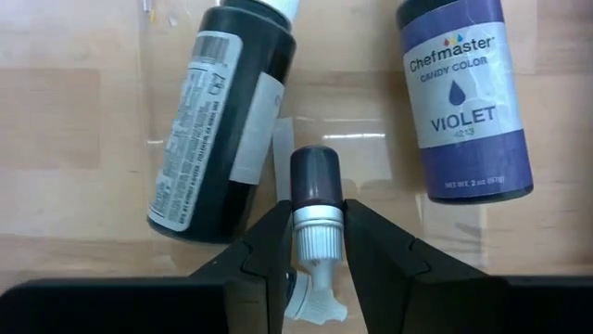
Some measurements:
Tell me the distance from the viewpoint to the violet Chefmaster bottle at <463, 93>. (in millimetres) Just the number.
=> 98
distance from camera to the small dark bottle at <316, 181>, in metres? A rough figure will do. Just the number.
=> 0.10
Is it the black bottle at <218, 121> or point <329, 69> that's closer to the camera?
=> black bottle at <218, 121>
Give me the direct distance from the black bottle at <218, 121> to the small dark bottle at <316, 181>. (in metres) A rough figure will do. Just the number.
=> 0.04
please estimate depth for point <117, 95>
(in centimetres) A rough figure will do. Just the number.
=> 13
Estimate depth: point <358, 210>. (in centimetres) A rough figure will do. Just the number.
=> 9
